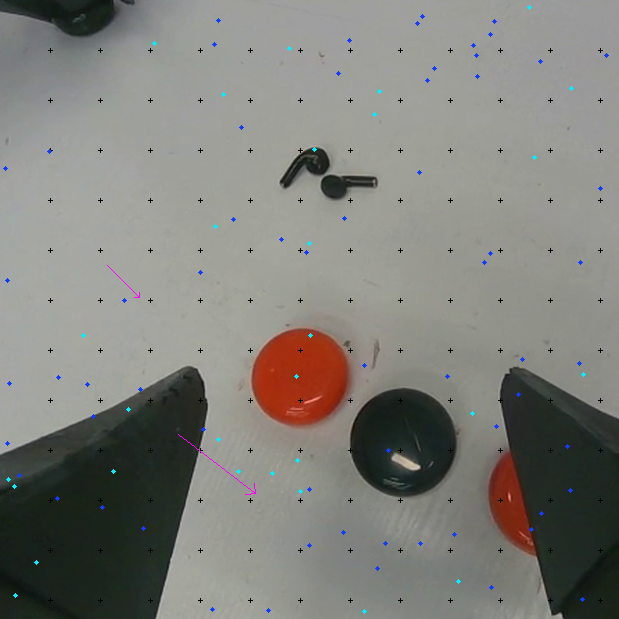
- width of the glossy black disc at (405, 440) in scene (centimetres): 4.8
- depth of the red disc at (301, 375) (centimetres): 26.1
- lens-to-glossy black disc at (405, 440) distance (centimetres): 24.2
